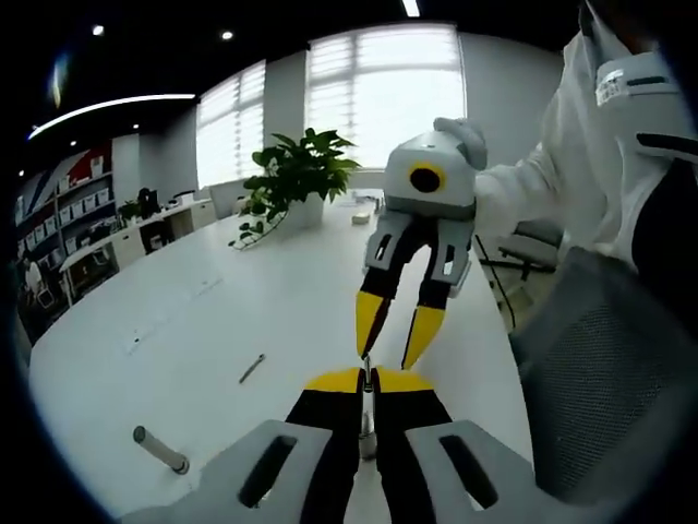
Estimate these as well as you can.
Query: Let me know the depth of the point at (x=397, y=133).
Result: around 205.2 cm
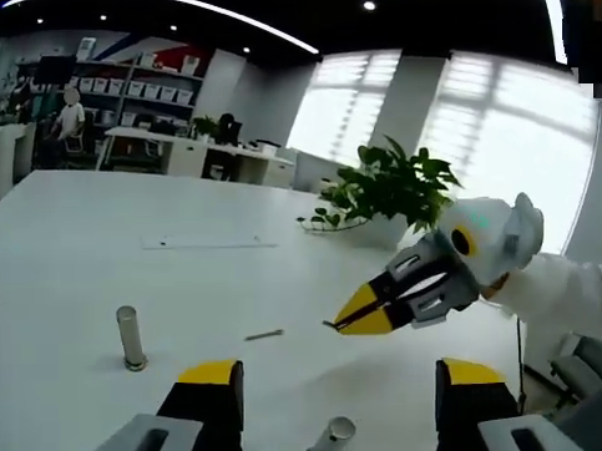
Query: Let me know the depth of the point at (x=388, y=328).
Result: around 20.9 cm
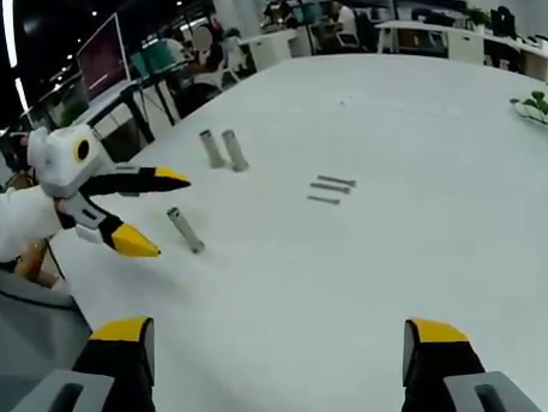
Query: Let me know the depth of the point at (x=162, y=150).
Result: around 57.7 cm
